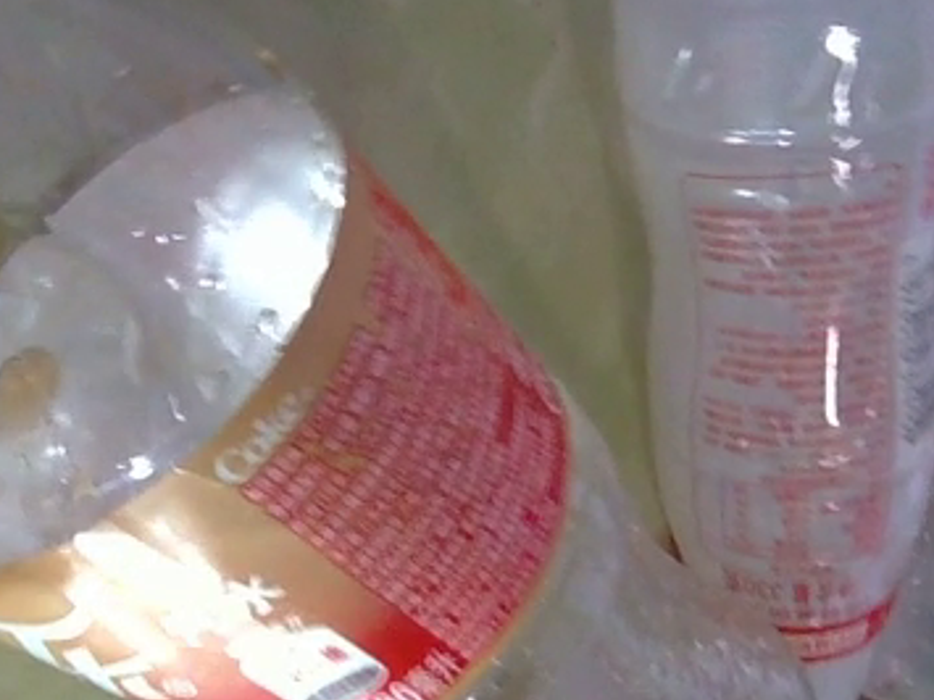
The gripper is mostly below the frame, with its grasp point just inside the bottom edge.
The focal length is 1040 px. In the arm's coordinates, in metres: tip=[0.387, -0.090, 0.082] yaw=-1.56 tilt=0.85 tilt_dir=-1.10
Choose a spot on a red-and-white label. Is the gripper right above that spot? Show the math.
Red-and-white label: at (311, 514)
Where the gripper would land: (389, 644)
Offset right in the picture ≈ -0.009 m
Offset up in the picture ≈ 0.015 m
Picture right, in the arm's axes = (cos(yaw), sin(yaw)) = (cos(-1.56), sin(-1.56)) = (0.011, -1.000)
Picture up, in the arm's axes = (-sin(yaw), cos(yaw)) = (1.000, 0.011)
Move = offset right · picture right + offset up · picture up = -0.009 · (0.011, -1.000) + 0.015 · (1.000, 0.011) = (0.015, 0.009) m
Goal = tip + move = (0.387, -0.090) + (0.015, 0.009) = (0.402, -0.081) m
Distance to move = √(0.015² + 0.009²) = 0.017 m
Lined up (within 0.02 m)? 0.017 < 0.02, so yes
